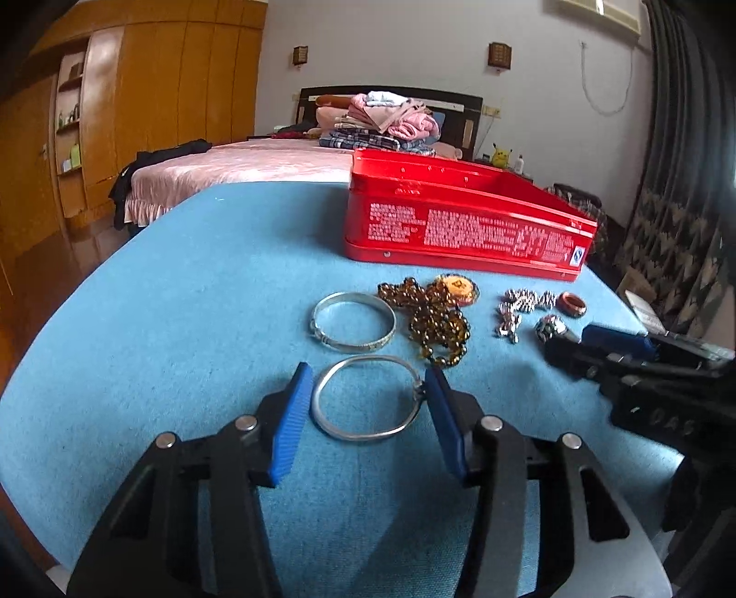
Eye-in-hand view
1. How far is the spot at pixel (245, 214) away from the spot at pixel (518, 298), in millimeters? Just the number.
296
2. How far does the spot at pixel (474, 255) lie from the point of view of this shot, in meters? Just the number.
0.222
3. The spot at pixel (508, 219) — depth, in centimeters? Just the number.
20.3
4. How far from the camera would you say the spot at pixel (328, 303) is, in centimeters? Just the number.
17.4
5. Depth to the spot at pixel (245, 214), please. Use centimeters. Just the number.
29.9
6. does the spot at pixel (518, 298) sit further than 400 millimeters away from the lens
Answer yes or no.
No.
